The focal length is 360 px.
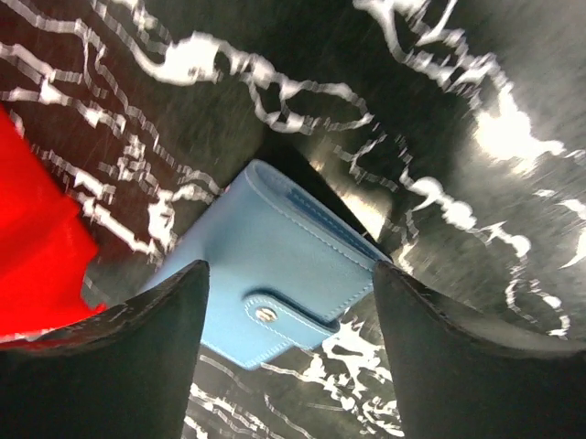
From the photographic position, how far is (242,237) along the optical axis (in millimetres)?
145

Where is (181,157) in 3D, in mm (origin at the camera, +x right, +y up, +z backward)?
(-49, 28, -153)

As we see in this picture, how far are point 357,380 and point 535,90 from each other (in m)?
0.171

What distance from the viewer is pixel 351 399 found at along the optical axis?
22.1cm

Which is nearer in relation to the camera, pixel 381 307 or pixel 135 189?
pixel 381 307

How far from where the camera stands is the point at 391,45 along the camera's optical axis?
111 mm

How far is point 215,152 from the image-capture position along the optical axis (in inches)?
5.82

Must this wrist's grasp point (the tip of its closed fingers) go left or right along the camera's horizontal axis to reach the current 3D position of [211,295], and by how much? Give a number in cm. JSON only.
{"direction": "left", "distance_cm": 3.8}

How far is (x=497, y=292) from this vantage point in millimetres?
152

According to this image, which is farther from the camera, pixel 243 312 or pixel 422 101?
pixel 243 312

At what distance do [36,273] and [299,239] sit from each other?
0.386 ft

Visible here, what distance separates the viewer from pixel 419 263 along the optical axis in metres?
0.153

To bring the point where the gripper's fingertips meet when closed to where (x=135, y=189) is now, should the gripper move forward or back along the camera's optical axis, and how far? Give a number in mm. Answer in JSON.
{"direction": "forward", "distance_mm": 20}

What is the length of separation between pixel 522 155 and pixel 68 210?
0.199 metres

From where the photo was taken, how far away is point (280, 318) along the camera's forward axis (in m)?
0.167

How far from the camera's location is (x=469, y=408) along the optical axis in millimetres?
71

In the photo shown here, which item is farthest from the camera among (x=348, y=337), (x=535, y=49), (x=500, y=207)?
(x=348, y=337)

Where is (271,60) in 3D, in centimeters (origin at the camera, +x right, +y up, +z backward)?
(-0.9, 5.6, -12.3)

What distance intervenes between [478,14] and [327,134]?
58mm

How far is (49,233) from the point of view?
16.5 cm

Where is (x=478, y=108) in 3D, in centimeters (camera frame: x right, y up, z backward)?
(5.9, 3.7, -11.5)

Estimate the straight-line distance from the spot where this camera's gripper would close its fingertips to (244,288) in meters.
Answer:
0.026

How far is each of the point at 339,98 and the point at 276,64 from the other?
24 millimetres

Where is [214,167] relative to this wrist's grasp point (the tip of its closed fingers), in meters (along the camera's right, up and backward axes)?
(-0.033, 0.043, -0.003)

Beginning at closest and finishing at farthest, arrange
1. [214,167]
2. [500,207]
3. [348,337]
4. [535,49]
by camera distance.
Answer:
[535,49] → [500,207] → [214,167] → [348,337]

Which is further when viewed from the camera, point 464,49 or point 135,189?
point 135,189

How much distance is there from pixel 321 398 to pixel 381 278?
0.130 meters
